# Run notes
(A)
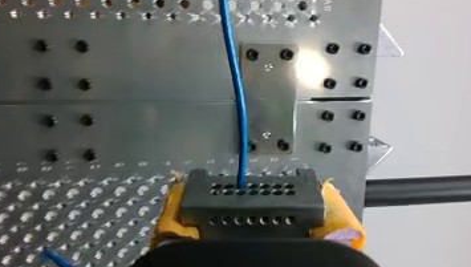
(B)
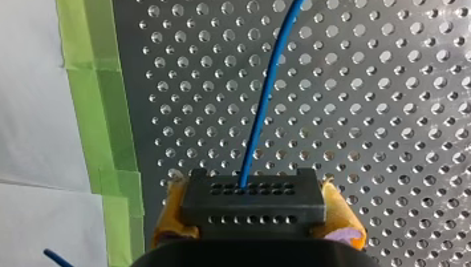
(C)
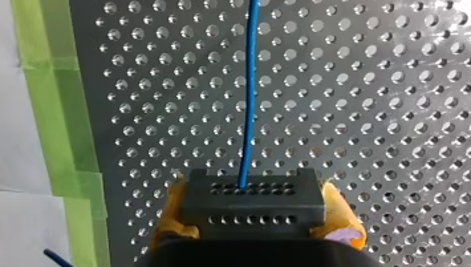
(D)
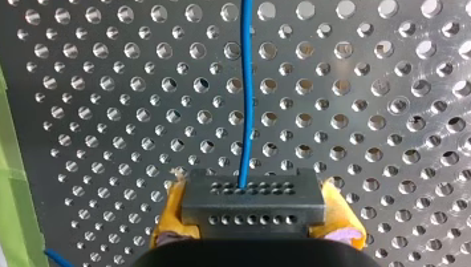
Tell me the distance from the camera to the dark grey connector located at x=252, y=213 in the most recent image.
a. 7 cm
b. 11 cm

b. 11 cm

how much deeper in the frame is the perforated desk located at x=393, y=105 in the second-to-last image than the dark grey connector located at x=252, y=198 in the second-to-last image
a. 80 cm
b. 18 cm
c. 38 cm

b. 18 cm

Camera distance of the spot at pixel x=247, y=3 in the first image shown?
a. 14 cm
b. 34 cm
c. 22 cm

b. 34 cm

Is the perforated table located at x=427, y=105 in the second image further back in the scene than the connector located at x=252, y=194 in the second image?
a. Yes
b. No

a. Yes

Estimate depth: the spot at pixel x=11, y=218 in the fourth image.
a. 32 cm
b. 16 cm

a. 32 cm

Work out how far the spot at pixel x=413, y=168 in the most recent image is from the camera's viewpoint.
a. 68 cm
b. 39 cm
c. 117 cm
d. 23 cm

d. 23 cm

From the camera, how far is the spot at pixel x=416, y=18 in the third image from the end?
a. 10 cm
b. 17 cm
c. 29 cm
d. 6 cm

c. 29 cm

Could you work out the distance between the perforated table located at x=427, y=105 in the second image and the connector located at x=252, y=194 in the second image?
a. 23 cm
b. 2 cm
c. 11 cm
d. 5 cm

a. 23 cm

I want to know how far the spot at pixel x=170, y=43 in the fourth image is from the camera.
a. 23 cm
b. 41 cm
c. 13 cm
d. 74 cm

a. 23 cm

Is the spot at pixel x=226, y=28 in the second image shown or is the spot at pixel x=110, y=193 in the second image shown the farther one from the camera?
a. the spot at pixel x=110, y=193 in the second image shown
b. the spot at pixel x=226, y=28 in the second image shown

a. the spot at pixel x=110, y=193 in the second image shown

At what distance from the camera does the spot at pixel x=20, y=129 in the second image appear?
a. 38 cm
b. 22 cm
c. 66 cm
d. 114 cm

a. 38 cm

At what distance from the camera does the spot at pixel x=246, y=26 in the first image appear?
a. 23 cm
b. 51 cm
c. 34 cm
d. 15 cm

c. 34 cm

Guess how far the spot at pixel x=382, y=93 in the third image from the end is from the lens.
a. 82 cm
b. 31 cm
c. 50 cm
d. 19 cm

b. 31 cm

